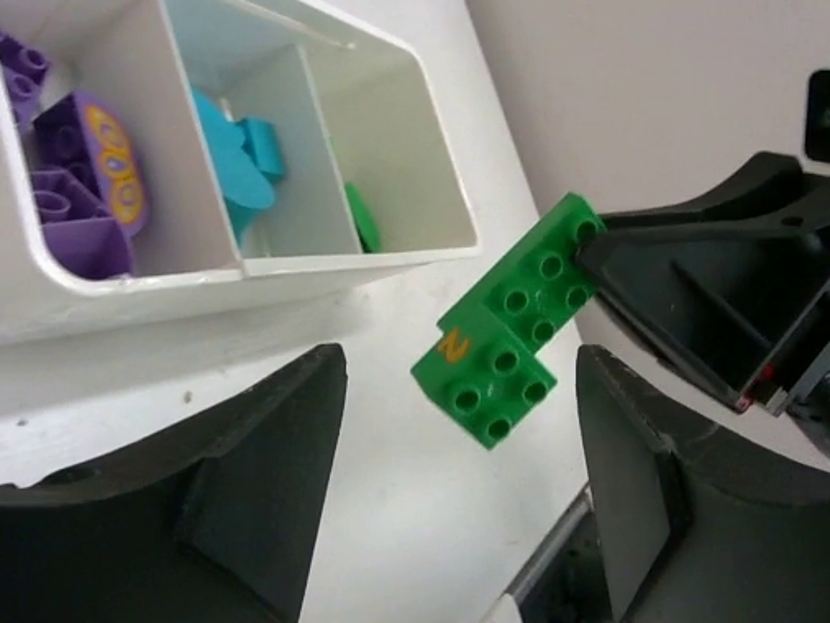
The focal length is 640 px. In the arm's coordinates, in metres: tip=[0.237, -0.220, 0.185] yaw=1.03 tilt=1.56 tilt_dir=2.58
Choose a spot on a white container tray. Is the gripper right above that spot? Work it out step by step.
White container tray: at (138, 12)
Spot straight below the gripper: (45, 507)
Gap right in the picture ≈ -0.068 m (measured in the arm's xy plane; from this camera angle, the point appears right of the landing spot)
Gap up in the picture ≈ 0.179 m
Picture right, in the arm's axes = (cos(yaw), sin(yaw)) = (cos(1.03), sin(1.03)) = (0.515, 0.857)
Picture up, in the arm's axes = (-sin(yaw), cos(yaw)) = (-0.857, 0.515)
Move = gap right · picture right + gap up · picture up = -0.068 · (0.515, 0.857) + 0.179 · (-0.857, 0.515) = (-0.188, 0.034) m
Target = tip + move = (0.237, -0.220) + (-0.188, 0.034) = (0.049, -0.186) m
Length of the move = √((-0.188)² + 0.034²) = 0.191 m
Lined up (within 0.02 m)? 0.191 ≥ 0.02, so no
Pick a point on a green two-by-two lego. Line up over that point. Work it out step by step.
Green two-by-two lego: at (484, 376)
Spot straight below the gripper: (45, 507)
Gap right in the picture ≈ 0.034 m
Gap up in the picture ≈ 0.018 m
Picture right, in the arm's axes = (cos(yaw), sin(yaw)) = (cos(1.03), sin(1.03)) = (0.515, 0.857)
Picture up, in the arm's axes = (-sin(yaw), cos(yaw)) = (-0.857, 0.515)
Move = gap right · picture right + gap up · picture up = 0.034 · (0.515, 0.857) + 0.018 · (-0.857, 0.515) = (0.002, 0.038) m
Target = tip + move = (0.237, -0.220) + (0.002, 0.038) = (0.239, -0.182) m
Length of the move = √(0.002² + 0.038²) = 0.038 m
Lined up already (within 0.02 m)? 0.038 ≥ 0.02, so no
